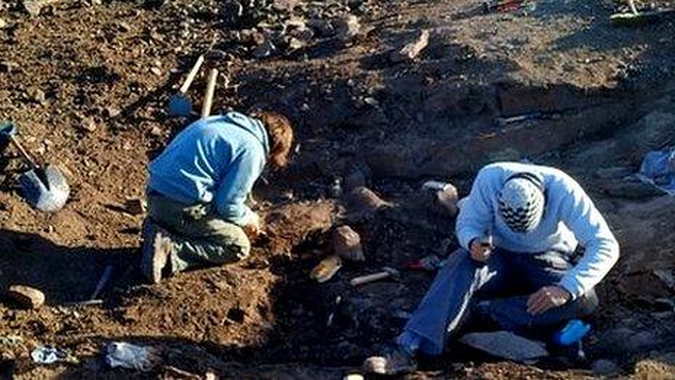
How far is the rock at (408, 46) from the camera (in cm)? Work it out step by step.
Edges: (393, 61), (429, 30)
Real size parallel to the image plane: about 38.2 cm
Size in pixels = sqrt((429 - 393)^2 + (61 - 30)^2) = 48 px
Focal length: about 1100 px
Depth = focal length * real size / size in pixels = 1100 * 38.2 / 48 = 875.4 cm
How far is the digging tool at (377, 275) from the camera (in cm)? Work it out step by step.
Edges: (349, 283), (396, 269)
Real size parallel to the image plane: about 32.3 cm
Size in pixels = sqrt((396 - 349)^2 + (283 - 269)^2) = 49 px
Depth = focal length * real size / size in pixels = 1100 * 32.3 / 49 = 725.1 cm
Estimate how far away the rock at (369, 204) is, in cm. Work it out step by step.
Edges: (348, 204), (391, 204)
Real size parallel to the image plane: about 31.2 cm
Size in pixels = 391 - 348 = 43 px
Depth = focal length * real size / size in pixels = 1100 * 31.2 / 43 = 798.1 cm
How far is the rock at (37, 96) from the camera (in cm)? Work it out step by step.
Edges: (25, 89), (45, 99)
Real size parallel to the image plane: about 17.6 cm
Size in pixels = sqrt((45 - 25)^2 + (99 - 89)^2) = 22 px
Depth = focal length * real size / size in pixels = 1100 * 17.6 / 22 = 880.0 cm
